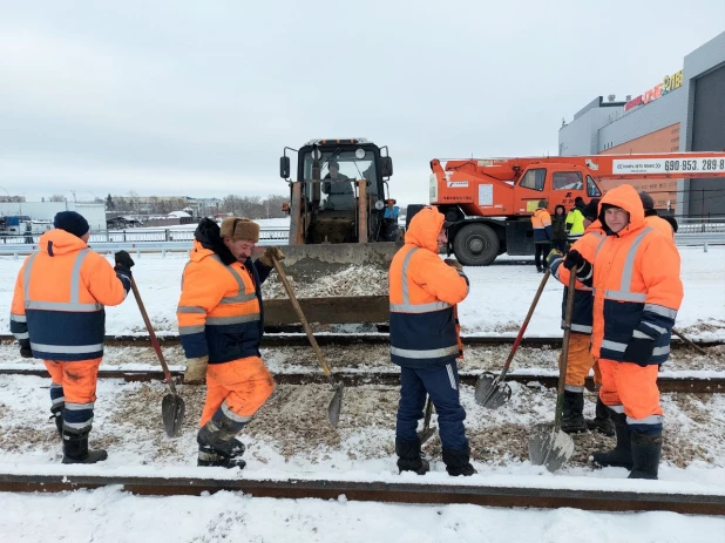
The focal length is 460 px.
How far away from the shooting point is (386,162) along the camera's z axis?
7426mm

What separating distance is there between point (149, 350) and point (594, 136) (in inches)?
1785

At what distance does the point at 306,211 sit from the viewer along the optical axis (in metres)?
6.84

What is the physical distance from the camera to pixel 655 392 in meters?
2.80

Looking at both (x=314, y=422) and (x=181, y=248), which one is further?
(x=181, y=248)

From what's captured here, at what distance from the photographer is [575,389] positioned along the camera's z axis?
12.1 ft

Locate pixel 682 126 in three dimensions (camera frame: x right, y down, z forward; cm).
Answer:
(2055, -935, 2989)

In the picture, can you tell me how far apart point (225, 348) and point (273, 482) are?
2.76 ft

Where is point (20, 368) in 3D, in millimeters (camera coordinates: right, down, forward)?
(-3611, 1028, 4910)

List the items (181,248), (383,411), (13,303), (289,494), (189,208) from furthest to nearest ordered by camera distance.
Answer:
(189,208), (181,248), (383,411), (13,303), (289,494)

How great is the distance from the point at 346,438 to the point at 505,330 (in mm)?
3461

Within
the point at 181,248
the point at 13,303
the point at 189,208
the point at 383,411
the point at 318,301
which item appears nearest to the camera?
the point at 13,303

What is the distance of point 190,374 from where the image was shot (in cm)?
267

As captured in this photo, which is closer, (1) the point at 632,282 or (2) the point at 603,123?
(1) the point at 632,282

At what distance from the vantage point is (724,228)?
20.2 metres

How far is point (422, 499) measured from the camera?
265cm

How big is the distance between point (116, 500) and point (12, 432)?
1816 mm

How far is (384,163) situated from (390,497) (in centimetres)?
565

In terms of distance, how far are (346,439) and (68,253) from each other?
7.74 feet

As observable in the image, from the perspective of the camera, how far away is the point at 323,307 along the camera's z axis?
4805 mm

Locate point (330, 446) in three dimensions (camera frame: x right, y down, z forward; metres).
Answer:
(-0.24, 1.32, 3.52)

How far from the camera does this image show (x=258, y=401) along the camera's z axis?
9.84 ft

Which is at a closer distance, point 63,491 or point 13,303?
point 63,491
